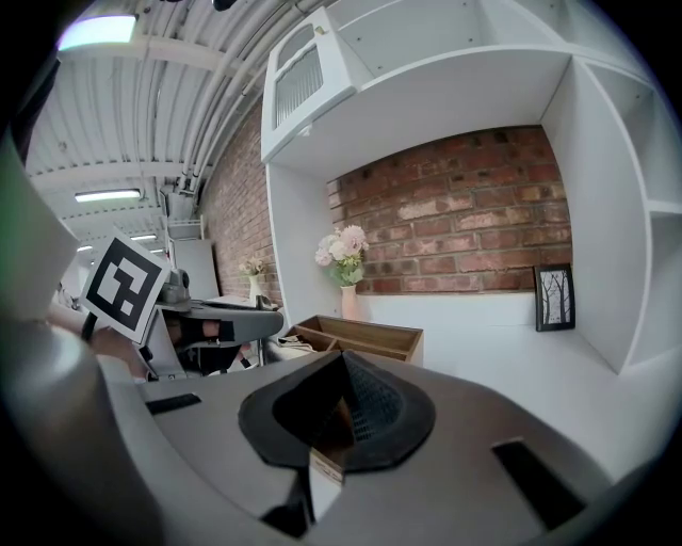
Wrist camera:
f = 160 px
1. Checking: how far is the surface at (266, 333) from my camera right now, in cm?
I'd estimate 15.8 cm.
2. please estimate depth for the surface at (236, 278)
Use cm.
About 150.7 cm from the camera.
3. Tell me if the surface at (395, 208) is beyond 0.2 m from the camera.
Yes.
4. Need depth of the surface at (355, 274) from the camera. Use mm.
Around 442 mm.
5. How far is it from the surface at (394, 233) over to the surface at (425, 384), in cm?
About 50.4 cm, straight-line.
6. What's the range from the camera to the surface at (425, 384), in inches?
The camera is 2.5 in from the surface at (425, 384).
